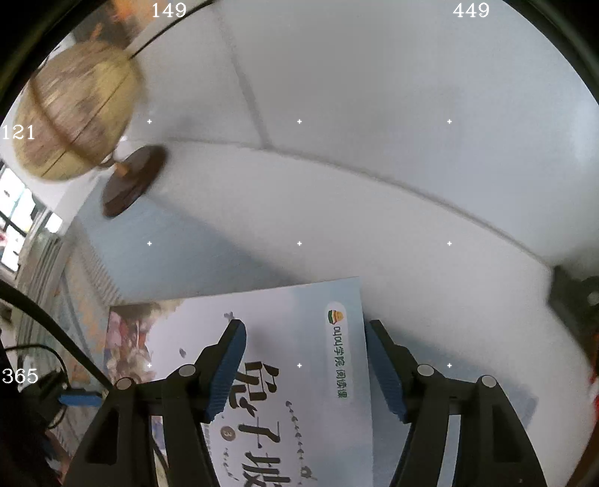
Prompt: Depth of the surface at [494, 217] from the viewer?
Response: 129mm

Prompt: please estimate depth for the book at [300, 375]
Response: 119mm

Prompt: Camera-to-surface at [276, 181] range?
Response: 201mm

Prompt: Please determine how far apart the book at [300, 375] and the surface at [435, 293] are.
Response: 96mm

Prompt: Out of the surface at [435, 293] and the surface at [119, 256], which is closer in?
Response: the surface at [435, 293]

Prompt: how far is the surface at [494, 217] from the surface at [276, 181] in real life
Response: 191mm

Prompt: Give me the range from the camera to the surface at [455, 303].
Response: 121mm

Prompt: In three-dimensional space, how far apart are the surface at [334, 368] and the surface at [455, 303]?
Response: 86mm

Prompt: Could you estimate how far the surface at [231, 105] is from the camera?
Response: 169mm

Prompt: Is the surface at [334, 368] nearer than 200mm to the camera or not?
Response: yep

